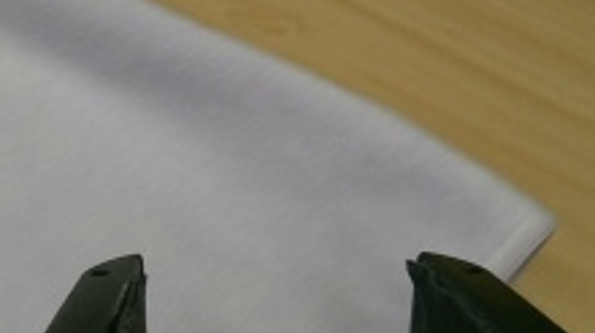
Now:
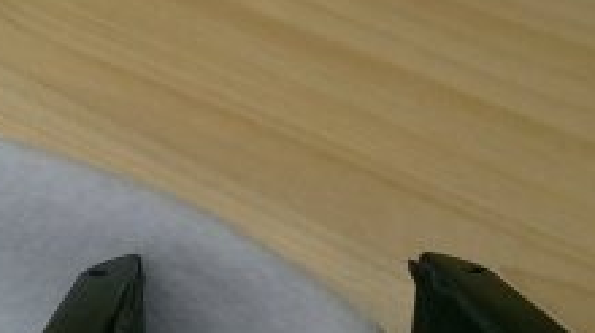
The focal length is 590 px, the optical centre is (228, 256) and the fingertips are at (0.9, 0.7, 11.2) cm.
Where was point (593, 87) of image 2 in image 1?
out of view
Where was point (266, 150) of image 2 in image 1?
[469, 139]
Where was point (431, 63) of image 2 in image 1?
[588, 108]
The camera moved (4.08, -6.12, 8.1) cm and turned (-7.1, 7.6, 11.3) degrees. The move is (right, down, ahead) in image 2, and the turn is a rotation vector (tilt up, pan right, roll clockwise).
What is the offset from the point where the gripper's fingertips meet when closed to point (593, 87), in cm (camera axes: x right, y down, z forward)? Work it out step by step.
Match in image 1: out of view, so can't triangulate
Depth ≈ 16.4 cm
Right of the camera = (x - centre x) · depth / focal length = (593 - 228) · 16.4 / 590 = 10.1 cm
Down from the camera = (y - centre y) · depth / focal length = (87 - 256) · 16.4 / 590 = -4.7 cm
From the fingertips = (right, down, depth) - fingertips = (10.1, -4.7, 16.4) - (0.9, 0.7, 11.2) = (9.2, -5.4, 5.2) cm
Between the fingers? no
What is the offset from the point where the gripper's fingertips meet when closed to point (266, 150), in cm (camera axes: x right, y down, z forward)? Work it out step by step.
Match in image 1: (469, 139)
Lens distortion: small
Corrected for the turn = (469, 139) rotated by (7.1, -7.6, -11.3) degrees = (355, 30)
Shift in y = 30 - 150 = -120 px
Pixels from centre = 30 - 256 = -226 px
Depth = (focal length · move down - pixels from centre · move ahead) / shift = (590 · (-6.12) - (-226) · 8.1) / (-120) = (-3610.8 - (-1830.6)) / (-120) = -1780.2 / (-120) = 14.8 cm
Right of the camera = (x - centre x) · depth / focal length = (266 - 228) · 14.8 / 590 = 1.0 cm
Down from the camera = (y - centre y) · depth / focal length = (150 - 256) · 14.8 / 590 = -2.7 cm
From the fingertips = (right, down, depth) - fingertips = (1.0, -2.7, 14.8) - (0.9, 0.7, 11.2) = (0.1, -3.4, 3.6) cm
Between the fingers? no
